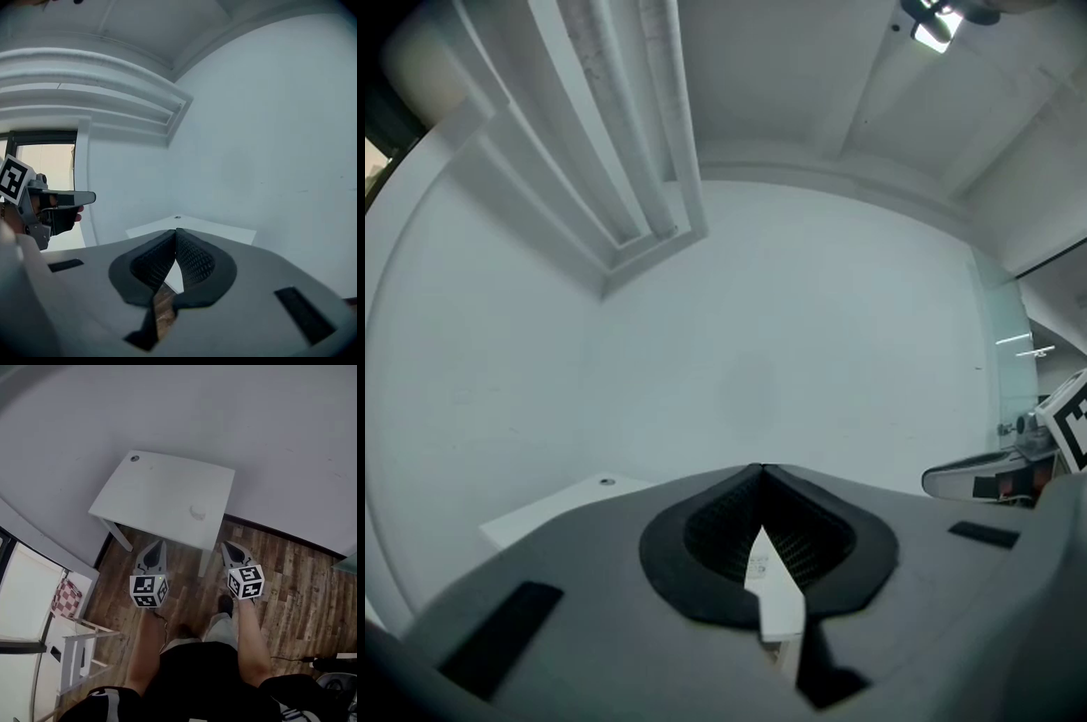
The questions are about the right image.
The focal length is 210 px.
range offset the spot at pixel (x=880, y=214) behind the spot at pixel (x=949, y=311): 166mm.
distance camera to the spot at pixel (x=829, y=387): 889mm.
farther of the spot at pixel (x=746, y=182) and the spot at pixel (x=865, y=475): The spot at pixel (x=746, y=182).
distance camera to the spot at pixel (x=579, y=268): 901mm.
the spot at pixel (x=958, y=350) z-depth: 831mm.
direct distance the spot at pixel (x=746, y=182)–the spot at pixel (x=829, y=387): 1391mm.
